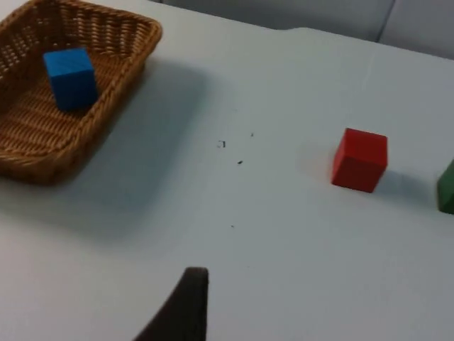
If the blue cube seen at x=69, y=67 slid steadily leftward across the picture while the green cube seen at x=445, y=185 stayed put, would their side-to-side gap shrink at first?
No.
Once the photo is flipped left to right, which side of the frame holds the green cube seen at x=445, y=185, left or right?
Left.
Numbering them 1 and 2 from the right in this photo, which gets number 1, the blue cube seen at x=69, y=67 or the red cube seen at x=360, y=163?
The red cube.
